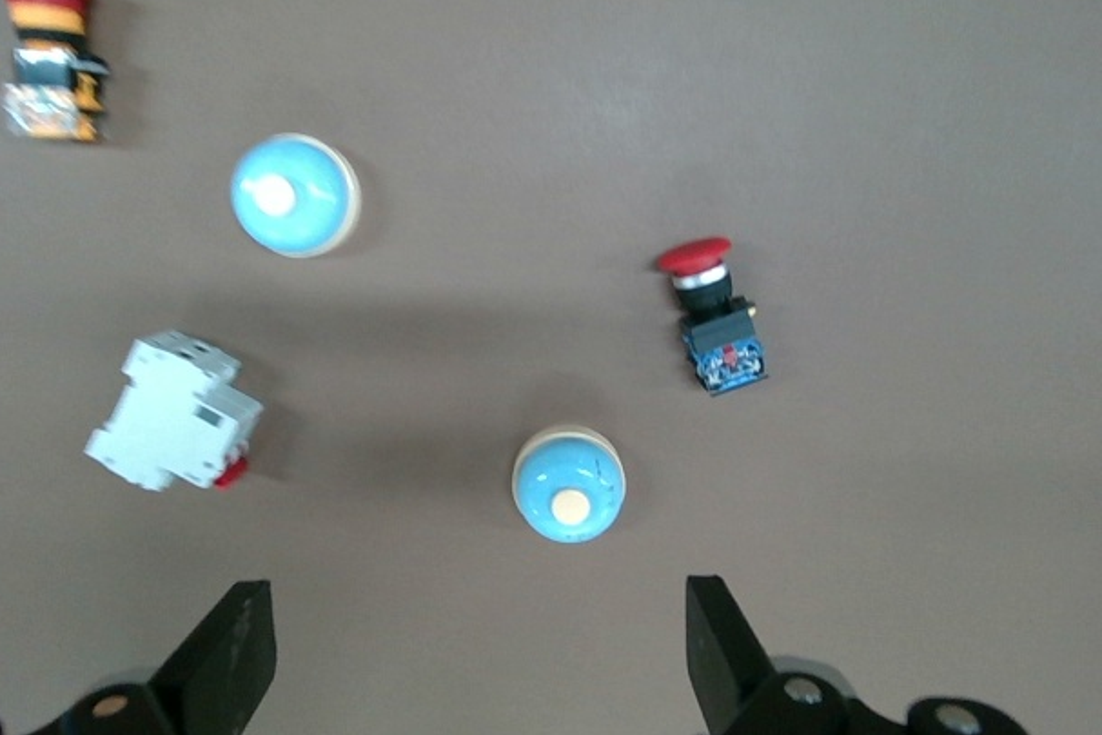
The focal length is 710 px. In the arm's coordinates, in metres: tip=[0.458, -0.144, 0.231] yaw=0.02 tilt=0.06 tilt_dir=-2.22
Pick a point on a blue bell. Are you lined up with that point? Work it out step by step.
Blue bell: at (570, 485)
Spot straight below the gripper: (518, 370)
Error right in the picture: about 0.029 m
Error up in the picture: about -0.055 m
Picture right, in the arm's axes = (cos(yaw), sin(yaw)) = (cos(0.02), sin(0.02)) = (1.000, 0.020)
Picture up, in the arm's axes = (-sin(yaw), cos(yaw)) = (-0.020, 1.000)
Move = error right * picture right + error up * picture up = 0.029 * (1.000, 0.020) + (-0.055) * (-0.020, 1.000) = (0.030, -0.054) m
New position = tip + move = (0.458, -0.144) + (0.030, -0.054) = (0.488, -0.198) m
Distance to move = sqrt(0.030^2 + (-0.054)^2) = 0.062 m
Lined up (within 0.02 m)? 0.062 >= 0.02, so no
